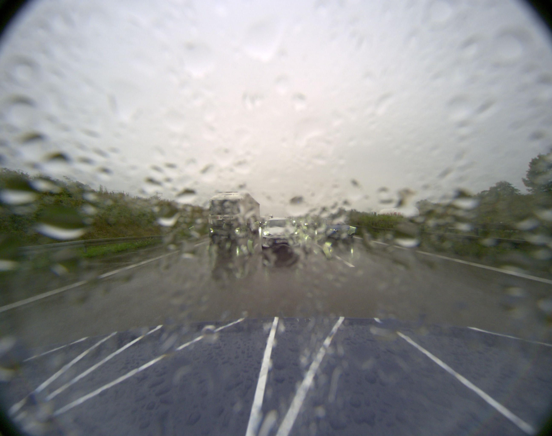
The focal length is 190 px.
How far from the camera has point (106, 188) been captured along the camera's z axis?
69.1 ft

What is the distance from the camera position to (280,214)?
9.12 m

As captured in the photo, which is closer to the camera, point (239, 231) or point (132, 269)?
point (132, 269)

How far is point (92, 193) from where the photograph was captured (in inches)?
735

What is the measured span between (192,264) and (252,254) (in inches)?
108

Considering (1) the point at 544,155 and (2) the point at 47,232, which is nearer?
(2) the point at 47,232

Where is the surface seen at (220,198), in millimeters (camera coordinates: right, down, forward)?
(-4270, -1643, 14589)

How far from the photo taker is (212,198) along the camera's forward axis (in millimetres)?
14600

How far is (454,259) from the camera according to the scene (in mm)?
7352

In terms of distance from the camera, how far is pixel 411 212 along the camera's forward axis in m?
29.1

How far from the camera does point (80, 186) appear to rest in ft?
59.2

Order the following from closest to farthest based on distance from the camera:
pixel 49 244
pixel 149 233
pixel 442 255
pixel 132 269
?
pixel 132 269 → pixel 442 255 → pixel 49 244 → pixel 149 233

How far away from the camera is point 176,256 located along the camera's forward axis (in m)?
9.20

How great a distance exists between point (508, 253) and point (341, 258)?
4.93m

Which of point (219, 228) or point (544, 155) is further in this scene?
point (544, 155)

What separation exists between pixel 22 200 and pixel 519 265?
2330cm

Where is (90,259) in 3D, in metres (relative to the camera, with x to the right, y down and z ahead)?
(-8.73, 1.86, 9.09)

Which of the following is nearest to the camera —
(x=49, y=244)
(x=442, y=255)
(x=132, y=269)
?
(x=132, y=269)

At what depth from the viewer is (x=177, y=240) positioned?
1696cm

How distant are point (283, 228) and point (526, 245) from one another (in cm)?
865

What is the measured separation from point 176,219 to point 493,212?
48.4m

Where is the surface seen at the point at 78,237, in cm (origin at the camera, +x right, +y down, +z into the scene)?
(-1277, 113, 1249)

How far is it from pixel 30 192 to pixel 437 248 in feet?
79.0
